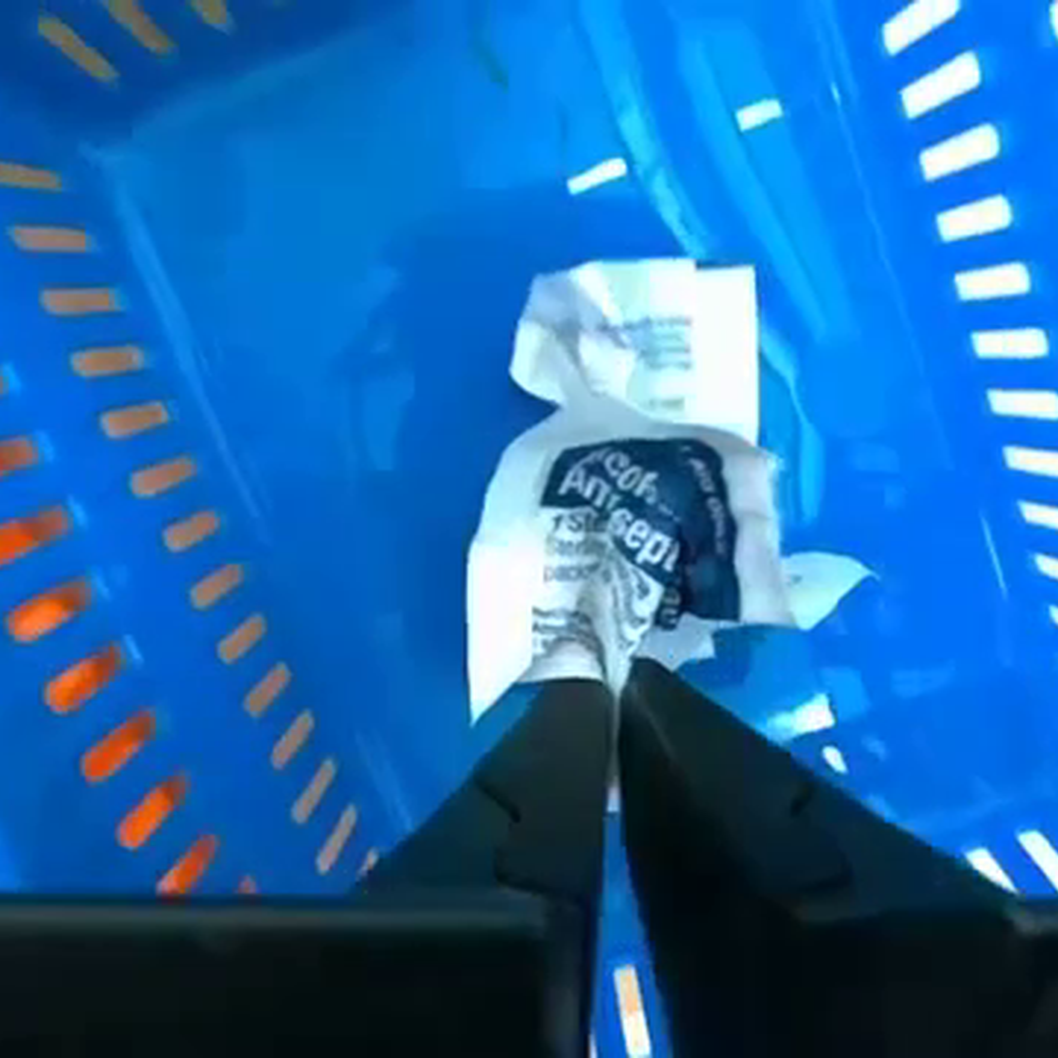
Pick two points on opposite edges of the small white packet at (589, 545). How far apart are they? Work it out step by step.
True span ≈ 3.7 cm
Endpoints: (467, 564), (775, 518)
Apparent span = √((775 − 467)² + (564 − 518)²) = 311 px
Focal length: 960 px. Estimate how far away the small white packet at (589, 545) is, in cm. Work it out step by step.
Distance from the camera = focal length × true span ÷ apparent span = 960 × 3.7 ÷ 311 = 11.4 cm
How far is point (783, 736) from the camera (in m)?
0.12
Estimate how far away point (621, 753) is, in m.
0.09
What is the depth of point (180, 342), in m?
0.11
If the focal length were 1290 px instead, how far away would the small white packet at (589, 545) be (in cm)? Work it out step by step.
Distance from the camera = focal length × true span ÷ apparent span = 1290 × 3.7 ÷ 311 = 15.3 cm
